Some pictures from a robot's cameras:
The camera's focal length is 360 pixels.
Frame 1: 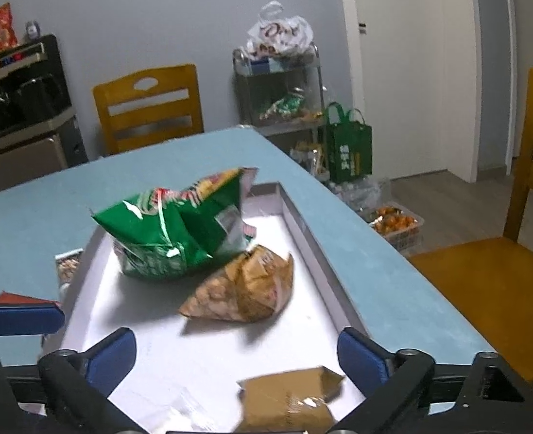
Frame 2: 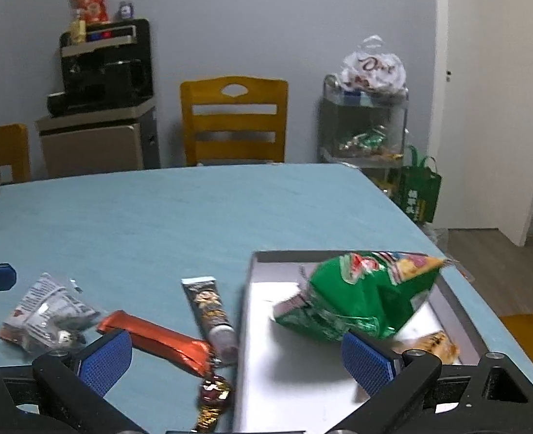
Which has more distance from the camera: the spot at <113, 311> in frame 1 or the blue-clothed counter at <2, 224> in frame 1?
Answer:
The blue-clothed counter at <2, 224> in frame 1
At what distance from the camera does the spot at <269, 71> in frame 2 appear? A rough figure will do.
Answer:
Around 1.6 m
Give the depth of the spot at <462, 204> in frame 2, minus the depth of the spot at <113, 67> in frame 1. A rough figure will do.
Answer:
0.7 m
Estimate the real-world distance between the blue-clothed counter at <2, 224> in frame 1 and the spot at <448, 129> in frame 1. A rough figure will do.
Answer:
Around 2.5 m
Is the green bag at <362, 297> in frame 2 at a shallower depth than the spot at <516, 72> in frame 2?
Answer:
Yep
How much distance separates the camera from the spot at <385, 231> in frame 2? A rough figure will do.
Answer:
Around 0.5 m
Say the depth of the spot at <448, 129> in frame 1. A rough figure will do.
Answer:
Around 2.3 m
